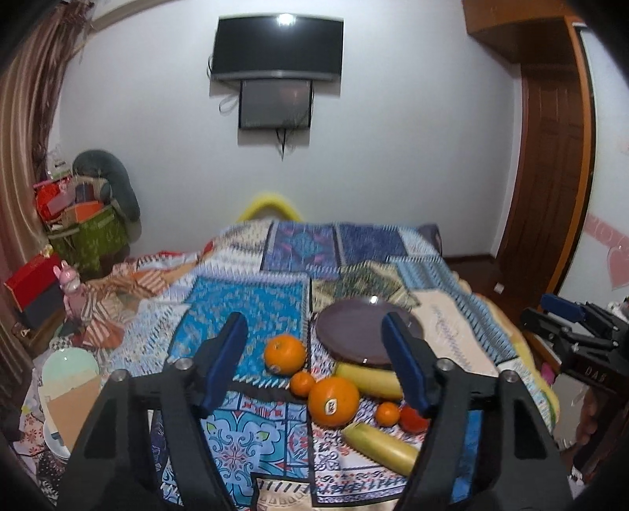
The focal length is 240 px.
i need the depth for the spot at pixel (163,254)
Reply in plain English. The z-distance from the camera to the spot at pixel (163,254) is 82.2 cm.
Is distance camera to the spot at pixel (134,350) smaller than 51 cm? Yes
Checking: how far is the spot at pixel (331,118) from my camera right now? Reply in plain English. The spot at pixel (331,118) has a depth from the camera of 125.4 cm.
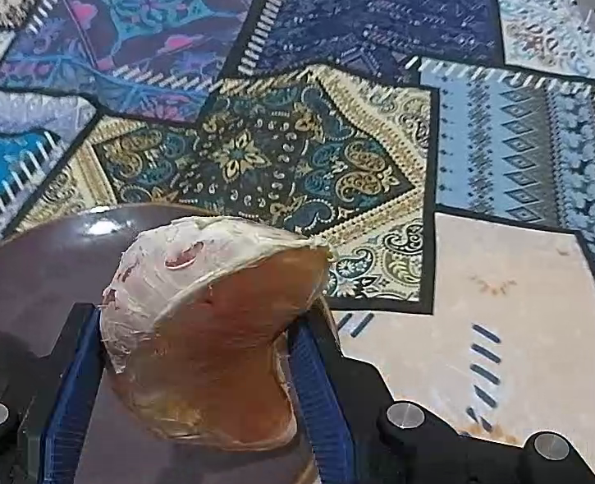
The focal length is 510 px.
i need the depth for the spot at pixel (427,155)
Reply in plain English. The z-distance from the camera to the spot at pixel (427,155) is 30.7 cm.
Is distance camera to the spot at pixel (179,95) smaller than 50 cm? Yes
Checking: how far is the spot at pixel (400,196) from my camera right now? Reply in plain English. The spot at pixel (400,196) has a depth from the camera of 28.8 cm.
